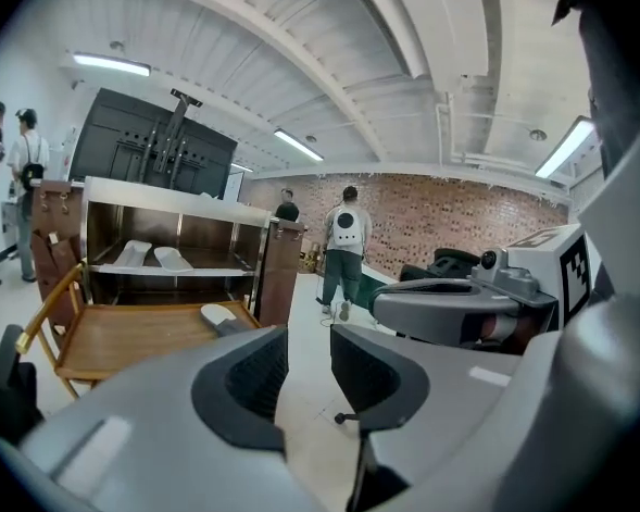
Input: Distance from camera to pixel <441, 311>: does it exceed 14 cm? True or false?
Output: False
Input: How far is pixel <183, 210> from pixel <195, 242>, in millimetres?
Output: 505
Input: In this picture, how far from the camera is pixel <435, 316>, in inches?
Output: 3.4
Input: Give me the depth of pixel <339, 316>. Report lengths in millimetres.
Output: 2191
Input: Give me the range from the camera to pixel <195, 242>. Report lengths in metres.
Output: 0.875
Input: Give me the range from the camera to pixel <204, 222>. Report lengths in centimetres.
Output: 88.7
